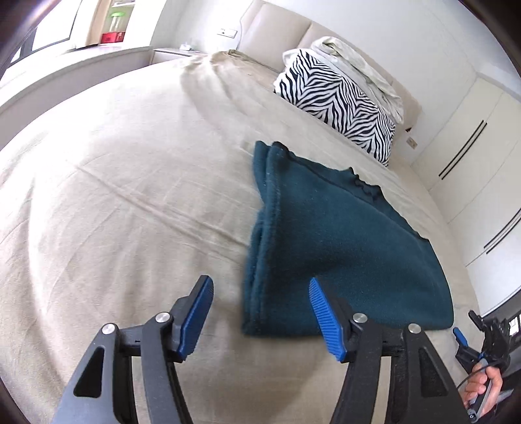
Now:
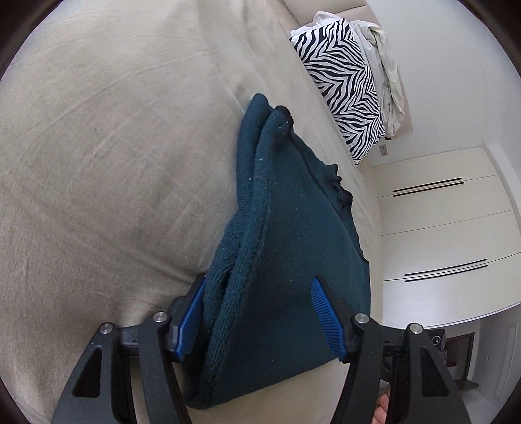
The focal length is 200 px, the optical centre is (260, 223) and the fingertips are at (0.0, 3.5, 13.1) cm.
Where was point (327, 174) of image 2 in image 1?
[344, 176]
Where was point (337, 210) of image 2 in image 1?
[368, 201]
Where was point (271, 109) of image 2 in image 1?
[268, 147]
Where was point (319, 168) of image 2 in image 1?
[333, 174]
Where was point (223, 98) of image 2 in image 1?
[235, 152]
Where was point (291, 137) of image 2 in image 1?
[293, 159]
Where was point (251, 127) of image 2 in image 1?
[259, 162]
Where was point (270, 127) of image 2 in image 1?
[270, 157]
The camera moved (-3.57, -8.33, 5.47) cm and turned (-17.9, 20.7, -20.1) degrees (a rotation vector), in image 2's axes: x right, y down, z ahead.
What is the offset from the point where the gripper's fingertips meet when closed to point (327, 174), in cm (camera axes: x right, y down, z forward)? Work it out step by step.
In image 1: (344, 176)
Lens distortion: small
Corrected for the turn = (344, 176) rotated by (17.9, -20.7, 20.1) degrees = (294, 133)
Parallax in y = 133 - 174 = -41 px
Pixels from centre = 133 - 223 = -90 px
Depth = (focal length × move down - pixels from centre × move ahead) / parallax = (200 × (-8.33) - (-90) × 5.47) / (-41) = (-1666 - (-492.3)) / (-41) = -1173.7 / (-41) = 28.6 cm
Right of the camera ≈ 10.3 cm
Down from the camera ≈ -7.4 cm
From the fingertips = (right, down, depth) - fingertips = (10.3, -7.4, 28.6) - (0.0, 3.5, 13.1) = (10.3, -10.9, 15.5) cm
Between the fingers? no
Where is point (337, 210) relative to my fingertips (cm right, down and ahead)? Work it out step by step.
In image 1: (368, 201)
Lens distortion: significant, but it mostly cancels in the depth
Corrected for the turn = (368, 201) rotated by (17.9, -20.7, 20.1) degrees = (302, 166)
Parallax in y = 166 - 210 = -44 px
Pixels from centre = 166 - 223 = -57 px
Depth = (focal length × move down - pixels from centre × move ahead) / parallax = (200 × (-8.33) - (-57) × 5.47) / (-44) = (-1666 - (-311.79)) / (-44) = -1354.21 / (-44) = 30.8 cm
Right of the camera ≈ 12.6 cm
Down from the camera ≈ -2.1 cm
From the fingertips = (right, down, depth) - fingertips = (12.6, -2.1, 30.8) - (0.0, 3.5, 13.1) = (12.6, -5.6, 17.7) cm
Between the fingers? no
